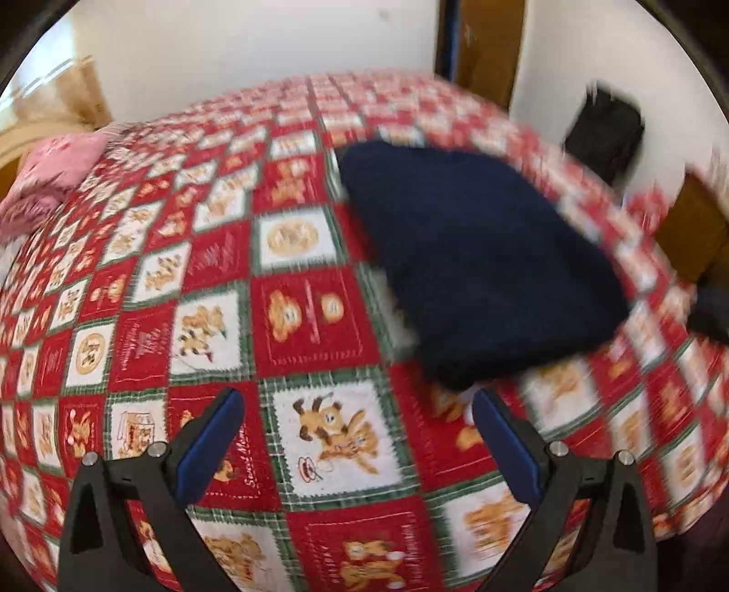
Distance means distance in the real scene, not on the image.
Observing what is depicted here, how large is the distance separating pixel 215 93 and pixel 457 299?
2.106 meters

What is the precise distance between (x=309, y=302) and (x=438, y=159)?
0.272 m

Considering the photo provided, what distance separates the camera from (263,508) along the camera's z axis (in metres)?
0.136

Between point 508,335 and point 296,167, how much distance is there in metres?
0.342

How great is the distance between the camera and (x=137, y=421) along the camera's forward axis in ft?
0.513

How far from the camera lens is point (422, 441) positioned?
0.161 meters

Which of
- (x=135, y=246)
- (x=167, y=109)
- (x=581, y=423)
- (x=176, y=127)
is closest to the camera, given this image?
(x=581, y=423)

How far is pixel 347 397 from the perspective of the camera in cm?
17.6

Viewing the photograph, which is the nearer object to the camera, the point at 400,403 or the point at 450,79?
the point at 400,403

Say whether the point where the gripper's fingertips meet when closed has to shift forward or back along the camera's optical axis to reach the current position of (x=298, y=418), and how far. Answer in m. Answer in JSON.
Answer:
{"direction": "forward", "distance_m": 0.037}

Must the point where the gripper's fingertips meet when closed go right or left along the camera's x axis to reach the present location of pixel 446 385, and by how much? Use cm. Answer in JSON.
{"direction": "right", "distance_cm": 5.7}

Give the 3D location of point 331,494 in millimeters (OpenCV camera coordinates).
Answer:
(-15, 112, 144)

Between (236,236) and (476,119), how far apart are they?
0.686m

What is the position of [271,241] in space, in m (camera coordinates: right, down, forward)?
(-0.084, -0.069, 0.259)

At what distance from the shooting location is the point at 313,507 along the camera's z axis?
13.9cm

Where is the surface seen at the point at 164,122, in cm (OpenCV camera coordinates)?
(-79.9, -78.5, 75.2)

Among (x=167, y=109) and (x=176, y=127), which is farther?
(x=167, y=109)

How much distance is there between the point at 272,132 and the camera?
456 mm

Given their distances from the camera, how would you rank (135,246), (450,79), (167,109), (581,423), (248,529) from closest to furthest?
(248,529)
(581,423)
(135,246)
(167,109)
(450,79)

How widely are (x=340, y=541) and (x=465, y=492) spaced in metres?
0.086

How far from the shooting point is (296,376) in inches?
7.22

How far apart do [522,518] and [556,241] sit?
10.69 inches

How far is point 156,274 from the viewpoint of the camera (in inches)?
9.64

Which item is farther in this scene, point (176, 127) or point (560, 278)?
point (176, 127)

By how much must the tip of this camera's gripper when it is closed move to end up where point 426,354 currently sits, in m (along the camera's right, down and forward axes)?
(0.042, -0.008, 0.032)

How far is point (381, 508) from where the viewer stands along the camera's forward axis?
0.140 m

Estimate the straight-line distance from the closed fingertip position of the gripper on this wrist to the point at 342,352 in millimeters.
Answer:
64
